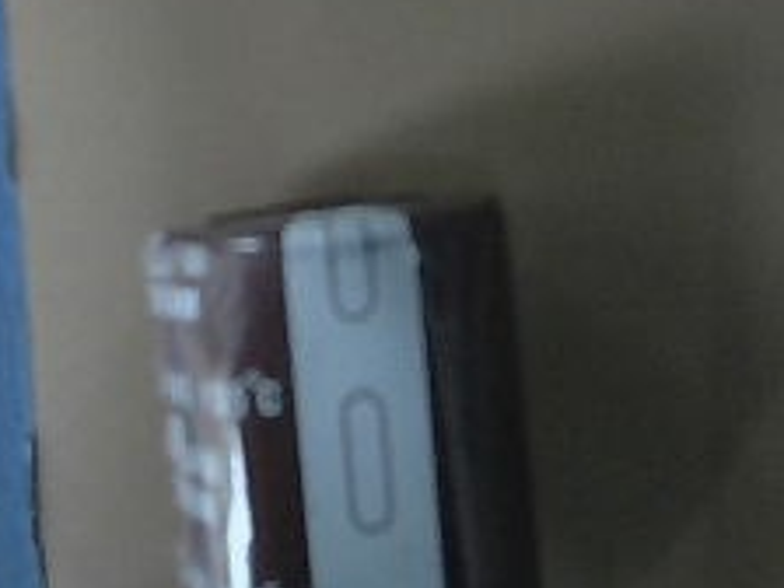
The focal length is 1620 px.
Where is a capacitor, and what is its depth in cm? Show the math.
Location: (337, 369)
Edges: (182, 561), (533, 521)
Span in pixels = √((533 − 182)² + (561 − 521)²) = 353 px
Real span ≈ 2.8 cm
Distance = focal length × real span ÷ span in pixels = 1620 × 2.8 ÷ 353 = 12.8 cm
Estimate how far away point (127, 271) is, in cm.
15.4
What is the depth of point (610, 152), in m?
0.145
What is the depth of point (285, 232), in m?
0.121
